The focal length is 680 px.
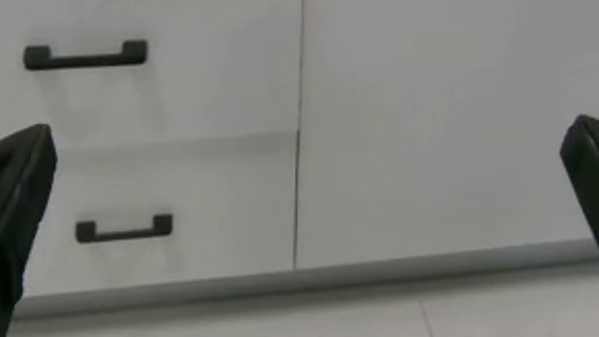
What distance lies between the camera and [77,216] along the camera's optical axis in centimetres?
69.0

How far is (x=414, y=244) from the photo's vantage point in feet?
2.673

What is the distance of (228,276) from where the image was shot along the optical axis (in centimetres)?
78.8

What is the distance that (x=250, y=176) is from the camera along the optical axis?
2.299ft

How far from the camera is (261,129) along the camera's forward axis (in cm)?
66.3

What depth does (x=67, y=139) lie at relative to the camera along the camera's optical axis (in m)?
0.626

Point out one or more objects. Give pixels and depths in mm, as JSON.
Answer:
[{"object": "drawers", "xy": [83, 11], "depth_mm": 554}]

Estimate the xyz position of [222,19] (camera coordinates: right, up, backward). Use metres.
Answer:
(-0.068, 0.127, -0.583)

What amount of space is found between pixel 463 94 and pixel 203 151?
264 millimetres

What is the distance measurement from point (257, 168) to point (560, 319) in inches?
18.45

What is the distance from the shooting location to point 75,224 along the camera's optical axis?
69.7 centimetres

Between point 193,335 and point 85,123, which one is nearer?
point 85,123

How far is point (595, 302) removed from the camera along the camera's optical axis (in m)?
0.910

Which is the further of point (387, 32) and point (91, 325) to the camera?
point (91, 325)

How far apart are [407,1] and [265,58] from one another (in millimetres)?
135

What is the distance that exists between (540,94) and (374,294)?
1.138ft

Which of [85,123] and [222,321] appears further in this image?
[222,321]

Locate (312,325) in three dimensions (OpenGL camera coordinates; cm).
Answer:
(1.4, -20.1, -86.3)
